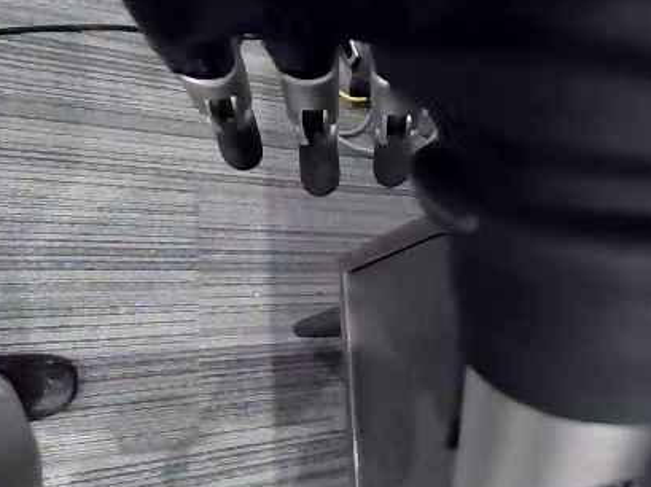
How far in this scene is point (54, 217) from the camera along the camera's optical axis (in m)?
0.538

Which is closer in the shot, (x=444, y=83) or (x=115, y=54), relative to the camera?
(x=444, y=83)

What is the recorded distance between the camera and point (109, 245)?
21.61 inches

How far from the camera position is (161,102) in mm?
590

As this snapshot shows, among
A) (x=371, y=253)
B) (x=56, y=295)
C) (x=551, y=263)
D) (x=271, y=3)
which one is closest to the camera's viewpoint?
(x=551, y=263)

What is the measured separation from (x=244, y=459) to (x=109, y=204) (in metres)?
0.317

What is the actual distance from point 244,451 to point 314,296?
18.9 centimetres

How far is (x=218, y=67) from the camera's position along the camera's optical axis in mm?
126

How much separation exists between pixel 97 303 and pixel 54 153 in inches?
6.51

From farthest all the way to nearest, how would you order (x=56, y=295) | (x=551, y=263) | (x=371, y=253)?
(x=56, y=295) > (x=371, y=253) > (x=551, y=263)

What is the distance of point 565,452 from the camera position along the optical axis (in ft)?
0.256

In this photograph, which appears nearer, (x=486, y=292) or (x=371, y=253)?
(x=486, y=292)

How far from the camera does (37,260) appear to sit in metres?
0.526

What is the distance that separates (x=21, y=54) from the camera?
1.820ft

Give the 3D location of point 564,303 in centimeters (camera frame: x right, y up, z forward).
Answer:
(3.4, -0.9, 6.6)

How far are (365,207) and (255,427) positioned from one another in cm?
30.5

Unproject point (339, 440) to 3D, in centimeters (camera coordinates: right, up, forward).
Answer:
(1.9, -24.0, 59.2)

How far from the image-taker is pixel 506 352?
76mm

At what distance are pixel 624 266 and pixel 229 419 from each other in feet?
1.812

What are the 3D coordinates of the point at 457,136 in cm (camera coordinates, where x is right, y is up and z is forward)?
(1.9, 1.6, 6.9)

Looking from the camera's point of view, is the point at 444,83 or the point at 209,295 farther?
the point at 209,295

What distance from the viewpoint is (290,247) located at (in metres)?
0.611

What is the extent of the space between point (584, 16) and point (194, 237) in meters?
0.558
